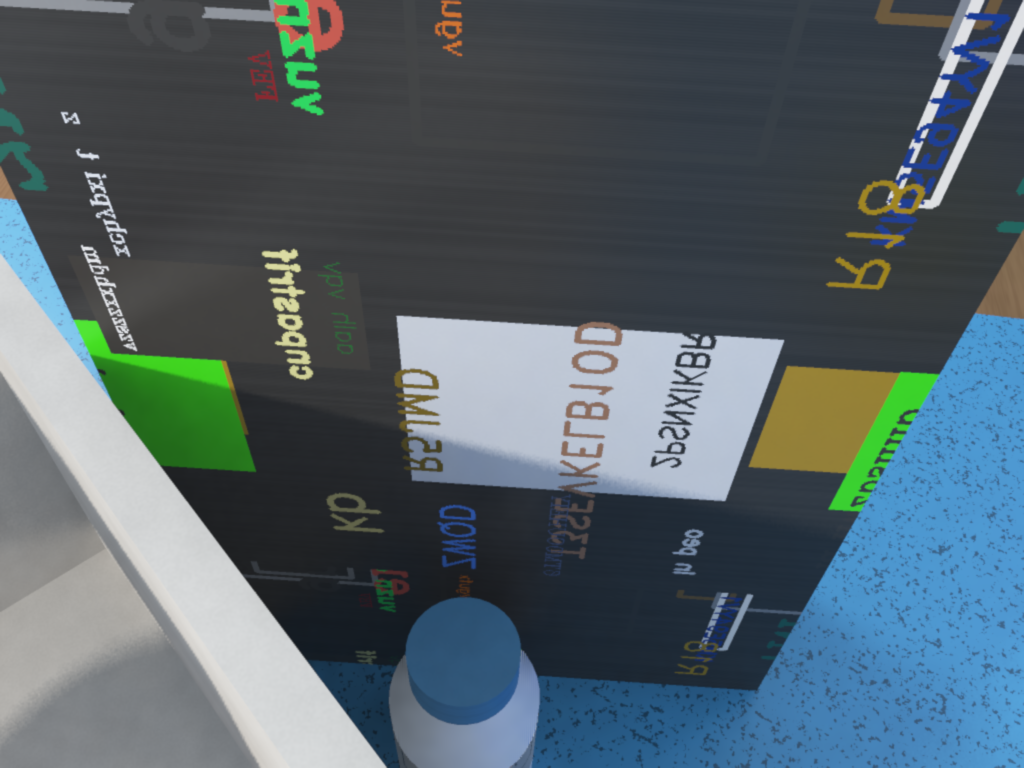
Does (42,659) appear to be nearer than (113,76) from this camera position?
No

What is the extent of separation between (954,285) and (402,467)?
5.40 inches

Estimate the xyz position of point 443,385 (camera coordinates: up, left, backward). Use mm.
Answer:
(0, 16, -227)

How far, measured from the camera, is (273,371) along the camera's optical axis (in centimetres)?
22.7

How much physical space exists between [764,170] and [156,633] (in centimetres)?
28.5

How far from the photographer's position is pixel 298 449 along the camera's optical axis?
251 mm

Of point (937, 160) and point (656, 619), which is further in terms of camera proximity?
point (656, 619)

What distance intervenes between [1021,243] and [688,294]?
5.251 feet

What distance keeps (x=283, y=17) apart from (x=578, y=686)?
266 mm

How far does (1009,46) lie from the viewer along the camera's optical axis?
0.501ft

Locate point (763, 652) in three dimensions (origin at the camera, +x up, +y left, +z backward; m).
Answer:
(-0.090, -0.084, -0.329)

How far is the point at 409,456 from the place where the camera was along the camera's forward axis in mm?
251

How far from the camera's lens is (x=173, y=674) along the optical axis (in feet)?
1.15

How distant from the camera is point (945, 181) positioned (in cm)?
17.4

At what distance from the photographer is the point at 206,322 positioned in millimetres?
215

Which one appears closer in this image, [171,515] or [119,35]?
[119,35]

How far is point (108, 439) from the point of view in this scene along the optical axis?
0.21 meters
